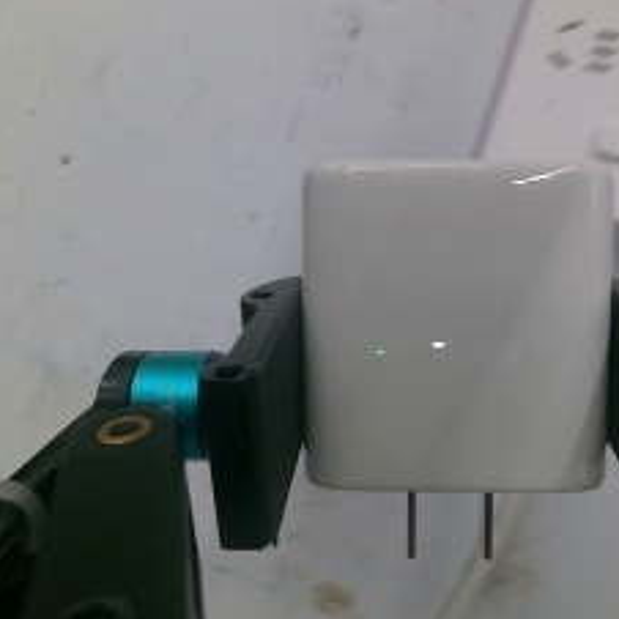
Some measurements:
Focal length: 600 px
(1) If you had to point to where the white cube-shaped plastic charger is, would you point right or left of centre?
Solution: right
(2) Would taping a card over the right half of the image leave the white cube-shaped plastic charger mostly uncovered?
Solution: no
